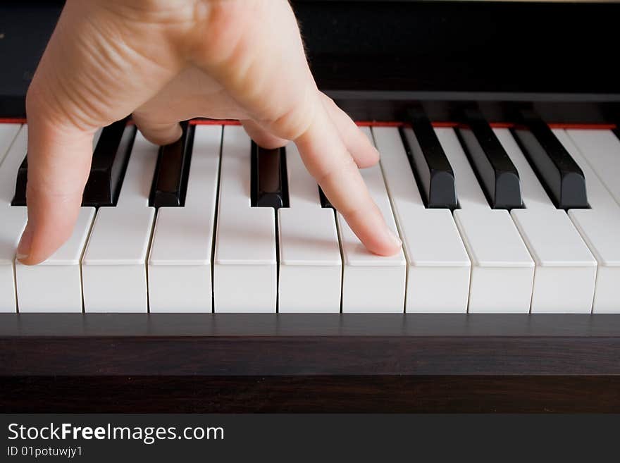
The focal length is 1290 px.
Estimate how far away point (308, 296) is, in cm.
45.7
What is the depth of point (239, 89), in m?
0.429
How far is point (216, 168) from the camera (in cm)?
52.4
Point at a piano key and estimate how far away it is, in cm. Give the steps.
Pixel: (243, 235)
Edge pixels: (233, 125), (249, 311)
Apparent span = √((249 − 233)² + (311 − 125)²) = 187 px
Physical span ≈ 6.7 cm
Distance from the camera = focal length × physical span / apparent span = 1290 × 6.7 / 187 = 46.2 cm
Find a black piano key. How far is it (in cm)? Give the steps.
Pixel: (430, 163)
Edge pixels: (411, 109), (445, 207)
Apparent span = √((445 − 411)² + (207 − 109)²) = 104 px
Physical span ≈ 4.1 cm
Distance from the camera = focal length × physical span / apparent span = 1290 × 4.1 / 104 = 50.9 cm
